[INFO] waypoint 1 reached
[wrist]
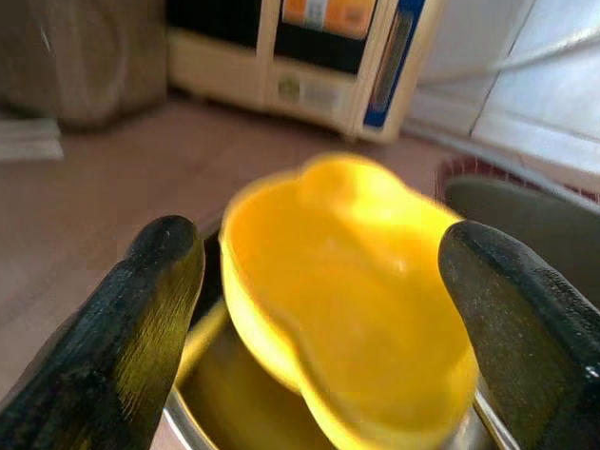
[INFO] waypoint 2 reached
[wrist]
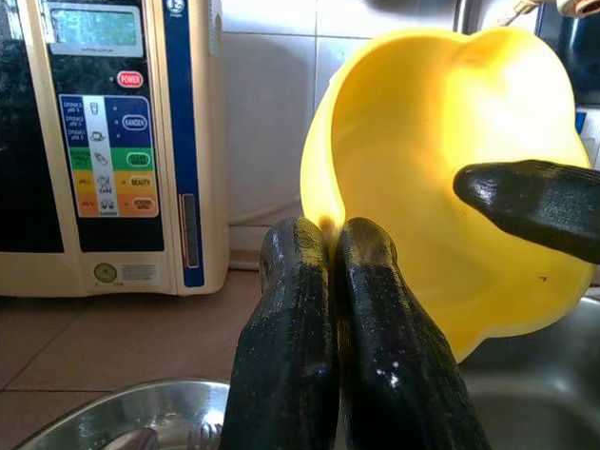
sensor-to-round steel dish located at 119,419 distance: 22.3 cm.
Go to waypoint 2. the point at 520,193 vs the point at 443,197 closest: The point at 520,193.
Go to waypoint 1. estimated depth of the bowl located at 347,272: 19.1 cm.
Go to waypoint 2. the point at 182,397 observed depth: 23.2 cm.
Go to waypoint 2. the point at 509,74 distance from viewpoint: 17.7 cm.
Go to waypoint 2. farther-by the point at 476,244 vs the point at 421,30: 2.5 cm.
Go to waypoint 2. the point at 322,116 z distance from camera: 11.9 cm.
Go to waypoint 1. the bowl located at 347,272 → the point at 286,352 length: 8.8 cm.
